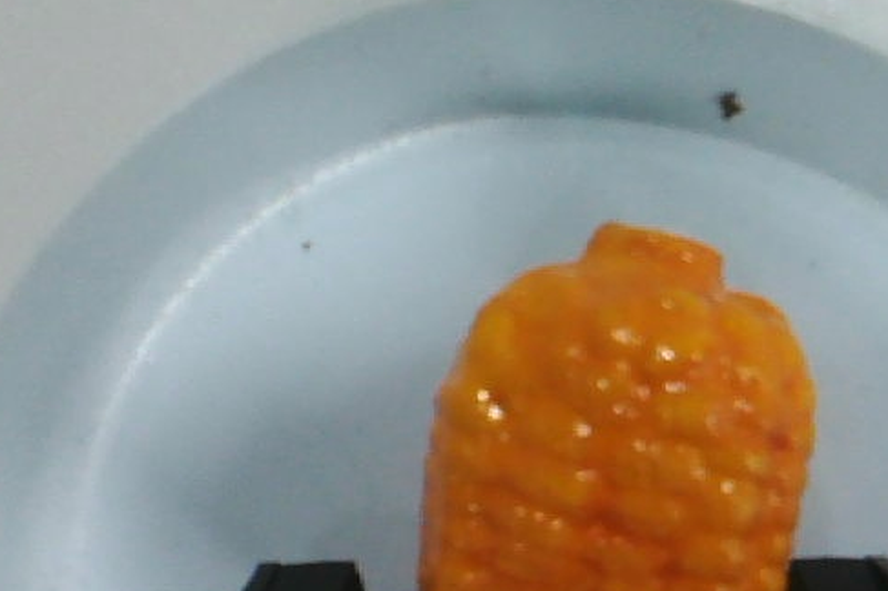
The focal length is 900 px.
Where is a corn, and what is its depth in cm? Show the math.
Pixel: (624, 427)
Endpoints: (424, 528), (787, 554)
Size in the image = sqrt((787 - 424)^2 + (554 - 528)^2) = 364 px
Actual size ≈ 4.2 cm
Distance = focal length * actual size / size in the image = 900 * 4.2 / 364 = 10.4 cm
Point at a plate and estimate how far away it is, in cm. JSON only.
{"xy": [212, 367], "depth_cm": 14.3}
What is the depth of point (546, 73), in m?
0.13
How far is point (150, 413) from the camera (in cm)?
14.3
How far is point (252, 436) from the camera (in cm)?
14.2
